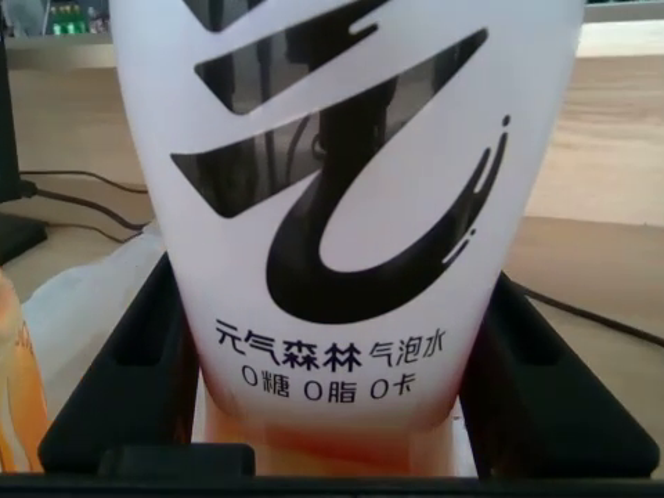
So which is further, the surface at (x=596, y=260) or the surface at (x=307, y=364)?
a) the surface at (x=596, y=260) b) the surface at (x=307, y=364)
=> a
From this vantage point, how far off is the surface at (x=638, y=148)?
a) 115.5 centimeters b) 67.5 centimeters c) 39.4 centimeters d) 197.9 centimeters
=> c
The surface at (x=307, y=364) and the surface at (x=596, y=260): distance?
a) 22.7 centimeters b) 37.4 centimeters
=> b
